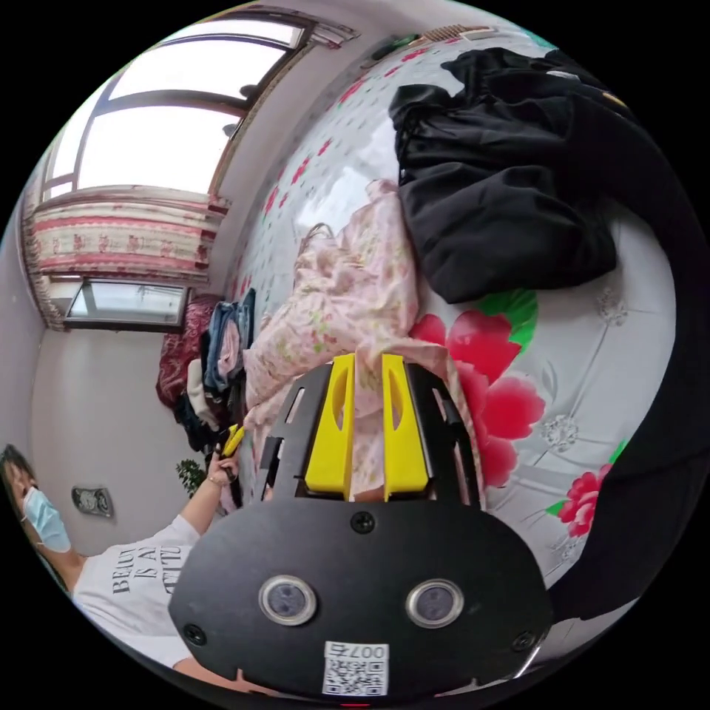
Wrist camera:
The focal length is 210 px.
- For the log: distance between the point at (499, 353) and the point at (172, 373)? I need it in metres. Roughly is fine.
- ~2.06 m.
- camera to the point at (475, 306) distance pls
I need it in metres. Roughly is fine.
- ~0.17 m.
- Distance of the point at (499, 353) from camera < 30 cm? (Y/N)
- Y.
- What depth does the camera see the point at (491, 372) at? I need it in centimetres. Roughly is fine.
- ~16 cm.
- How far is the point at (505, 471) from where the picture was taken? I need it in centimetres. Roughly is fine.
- ~14 cm.
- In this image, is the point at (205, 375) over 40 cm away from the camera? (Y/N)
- Y.
